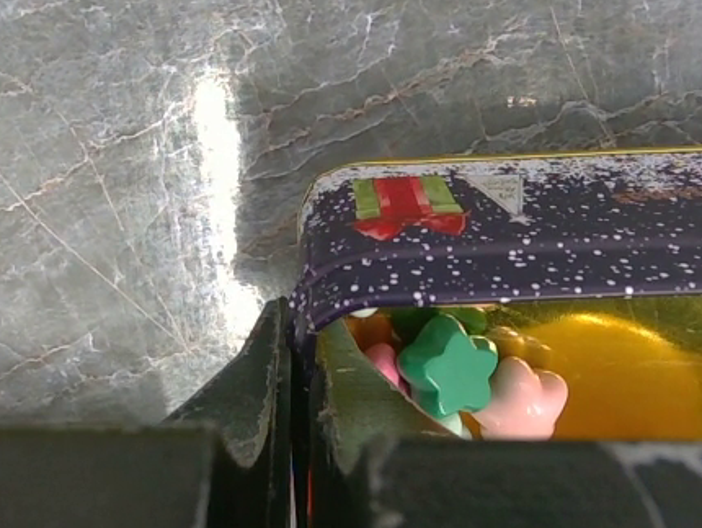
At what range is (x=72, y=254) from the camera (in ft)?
0.555

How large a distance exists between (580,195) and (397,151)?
55 millimetres

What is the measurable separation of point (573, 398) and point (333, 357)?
0.321 ft

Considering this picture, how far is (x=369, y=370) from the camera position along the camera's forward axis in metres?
0.101

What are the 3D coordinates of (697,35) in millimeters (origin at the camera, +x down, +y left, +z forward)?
(-55, -84, 156)

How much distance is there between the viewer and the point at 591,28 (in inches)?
6.08

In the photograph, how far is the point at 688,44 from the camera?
0.157m

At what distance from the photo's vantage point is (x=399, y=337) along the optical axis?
0.539 feet

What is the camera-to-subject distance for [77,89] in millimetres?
153

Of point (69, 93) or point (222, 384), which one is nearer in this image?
point (222, 384)

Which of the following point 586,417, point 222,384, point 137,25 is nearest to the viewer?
point 222,384

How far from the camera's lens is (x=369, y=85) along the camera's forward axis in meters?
0.157

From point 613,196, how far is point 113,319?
0.431ft

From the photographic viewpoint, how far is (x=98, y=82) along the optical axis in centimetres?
15.3

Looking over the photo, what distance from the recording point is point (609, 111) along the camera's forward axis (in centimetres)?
16.2

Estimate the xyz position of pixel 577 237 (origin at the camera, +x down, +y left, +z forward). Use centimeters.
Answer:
(-0.4, -3.7, 10.8)

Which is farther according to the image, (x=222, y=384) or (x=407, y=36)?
(x=407, y=36)

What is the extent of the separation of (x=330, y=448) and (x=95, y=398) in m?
0.139

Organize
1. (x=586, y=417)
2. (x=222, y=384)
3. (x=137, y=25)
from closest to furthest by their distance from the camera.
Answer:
1. (x=222, y=384)
2. (x=137, y=25)
3. (x=586, y=417)

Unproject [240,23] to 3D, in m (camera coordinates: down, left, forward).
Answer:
(-0.058, 0.026, 0.150)

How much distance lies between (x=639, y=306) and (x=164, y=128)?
0.434ft

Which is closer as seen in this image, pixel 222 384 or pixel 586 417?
pixel 222 384

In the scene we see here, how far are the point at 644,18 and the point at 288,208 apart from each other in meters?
0.098
